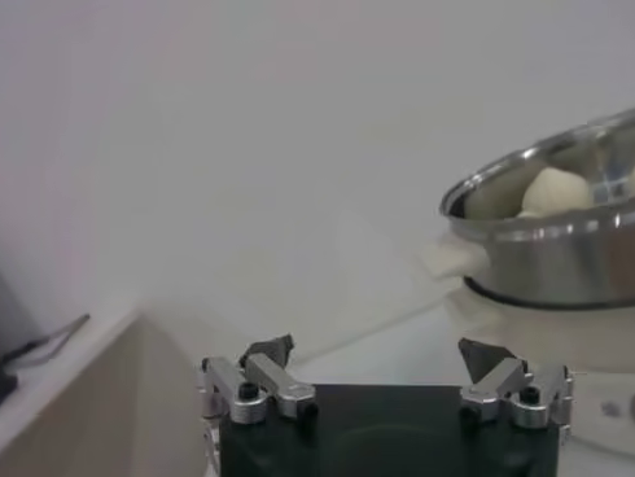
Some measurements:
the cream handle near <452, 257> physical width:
1.8 in
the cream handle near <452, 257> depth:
13.9 in
